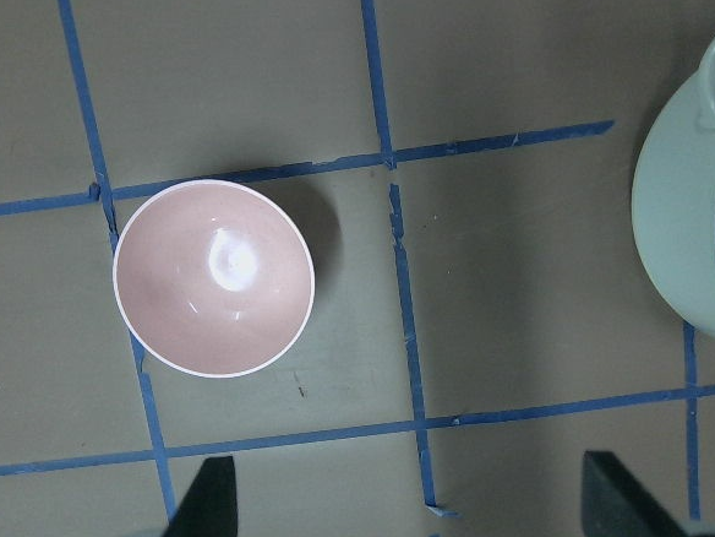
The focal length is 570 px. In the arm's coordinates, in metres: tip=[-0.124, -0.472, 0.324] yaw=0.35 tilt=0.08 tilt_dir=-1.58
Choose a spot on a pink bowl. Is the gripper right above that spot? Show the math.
Pink bowl: pixel (214, 270)
Where the gripper would land: (386, 264)
Gap right in the picture ≈ -0.143 m
Gap up in the picture ≈ -0.002 m
Picture right, in the arm's axes = (cos(yaw), sin(yaw)) = (cos(0.35), sin(0.35)) = (0.939, 0.343)
Picture up, in the arm's axes = (-sin(yaw), cos(yaw)) = (-0.343, 0.939)
Move = gap right · picture right + gap up · picture up = -0.143 · (0.939, 0.343) + (-0.002) · (-0.343, 0.939) = (-0.134, -0.051) m
New position = tip + move = (-0.124, -0.472) + (-0.134, -0.051) = (-0.258, -0.523) m
Length of the move = √((-0.134)² + (-0.051)²) = 0.143 m
Lined up (within 0.02 m)? 0.143 ≥ 0.02, so no
